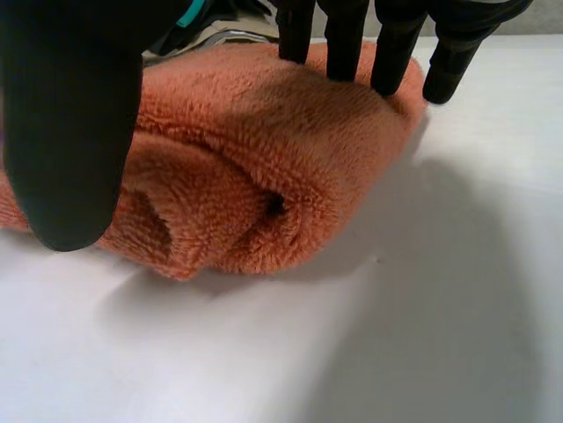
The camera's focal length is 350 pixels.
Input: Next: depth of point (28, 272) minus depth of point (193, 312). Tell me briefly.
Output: by 0.047 m
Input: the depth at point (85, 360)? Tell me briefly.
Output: Approximately 0.176 m.
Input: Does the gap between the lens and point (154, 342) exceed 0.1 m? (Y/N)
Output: Y
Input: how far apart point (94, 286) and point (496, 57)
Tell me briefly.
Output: About 0.451 m, straight-line.
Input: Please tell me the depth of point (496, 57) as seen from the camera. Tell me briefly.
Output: About 0.383 m from the camera.
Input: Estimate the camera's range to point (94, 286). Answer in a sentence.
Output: That's 0.211 m.
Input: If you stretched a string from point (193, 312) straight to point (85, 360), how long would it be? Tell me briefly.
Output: Somewhere around 0.059 m.
